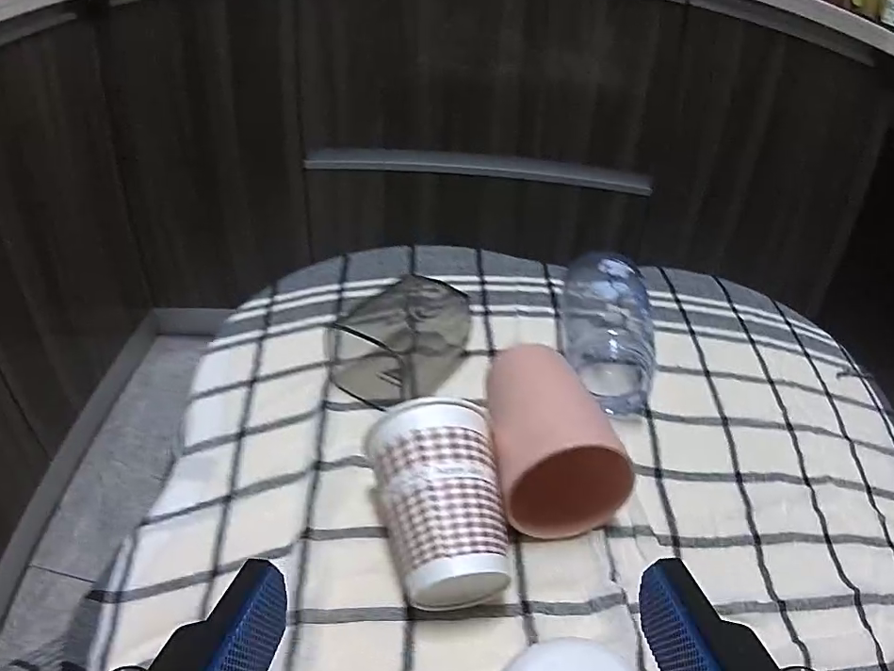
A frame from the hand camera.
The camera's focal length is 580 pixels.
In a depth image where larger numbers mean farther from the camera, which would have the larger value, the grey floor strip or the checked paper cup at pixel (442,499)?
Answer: the grey floor strip
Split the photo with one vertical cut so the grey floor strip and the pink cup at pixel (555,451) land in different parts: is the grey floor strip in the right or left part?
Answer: left
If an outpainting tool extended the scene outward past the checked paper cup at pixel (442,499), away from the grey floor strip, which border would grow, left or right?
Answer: right
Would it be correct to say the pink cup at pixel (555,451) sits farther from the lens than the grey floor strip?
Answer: no
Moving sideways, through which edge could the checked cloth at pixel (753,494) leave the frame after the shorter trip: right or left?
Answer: right
